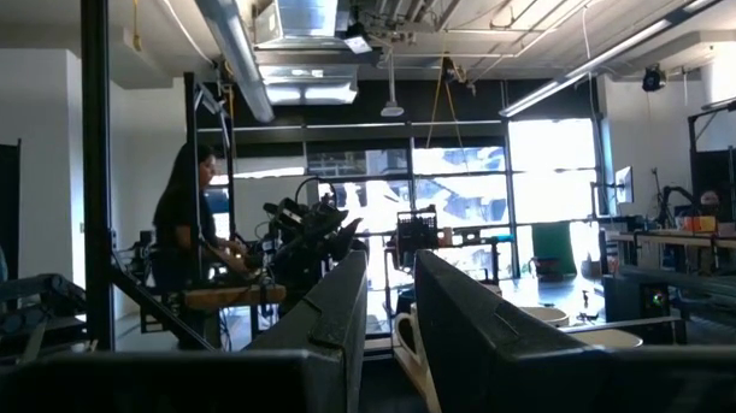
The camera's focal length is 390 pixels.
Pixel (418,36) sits 3.09 m from the camera.
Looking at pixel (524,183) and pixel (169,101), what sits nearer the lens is pixel (169,101).
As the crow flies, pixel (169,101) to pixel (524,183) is 3.29 m.
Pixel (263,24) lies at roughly 2.72 m from the camera.
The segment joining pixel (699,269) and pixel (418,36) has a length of 2.60 m.
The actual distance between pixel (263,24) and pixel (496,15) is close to 1.72 m.
